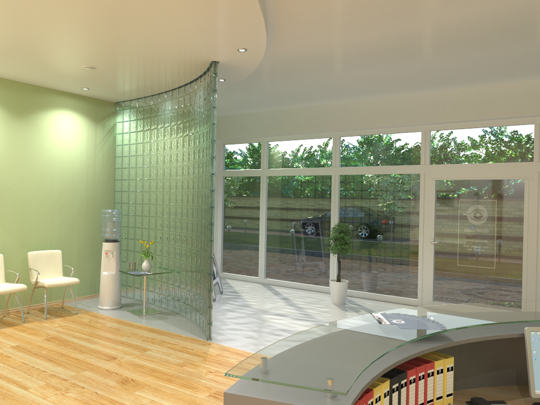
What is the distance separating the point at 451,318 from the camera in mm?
2285

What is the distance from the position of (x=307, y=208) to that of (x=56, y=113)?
465 cm

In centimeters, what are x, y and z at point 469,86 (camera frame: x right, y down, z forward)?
(305, -177, 714)

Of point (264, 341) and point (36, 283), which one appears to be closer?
point (264, 341)

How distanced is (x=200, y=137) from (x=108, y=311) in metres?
2.97

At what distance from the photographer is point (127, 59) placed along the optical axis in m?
5.59

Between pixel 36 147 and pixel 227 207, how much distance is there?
417 cm

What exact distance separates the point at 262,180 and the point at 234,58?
14.1 ft

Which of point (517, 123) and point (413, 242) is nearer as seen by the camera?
point (517, 123)

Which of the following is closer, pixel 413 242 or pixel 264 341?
pixel 264 341

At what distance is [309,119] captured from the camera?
29.0 ft

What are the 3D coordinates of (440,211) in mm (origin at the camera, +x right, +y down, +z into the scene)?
(2758, 141, 7583)

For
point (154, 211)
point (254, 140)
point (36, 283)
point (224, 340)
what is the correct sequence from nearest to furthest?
point (224, 340), point (36, 283), point (154, 211), point (254, 140)

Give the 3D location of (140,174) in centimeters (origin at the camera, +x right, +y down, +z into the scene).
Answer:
(-214, -47, 773)

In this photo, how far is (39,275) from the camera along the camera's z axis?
258 inches

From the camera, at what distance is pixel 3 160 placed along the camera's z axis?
262 inches

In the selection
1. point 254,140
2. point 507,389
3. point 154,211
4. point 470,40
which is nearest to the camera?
point 507,389

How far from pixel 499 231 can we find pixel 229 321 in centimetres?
425

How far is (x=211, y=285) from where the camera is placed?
562 centimetres

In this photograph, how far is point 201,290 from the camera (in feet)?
20.0

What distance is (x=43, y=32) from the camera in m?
4.73

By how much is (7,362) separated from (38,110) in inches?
152

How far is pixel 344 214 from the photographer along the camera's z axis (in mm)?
8561
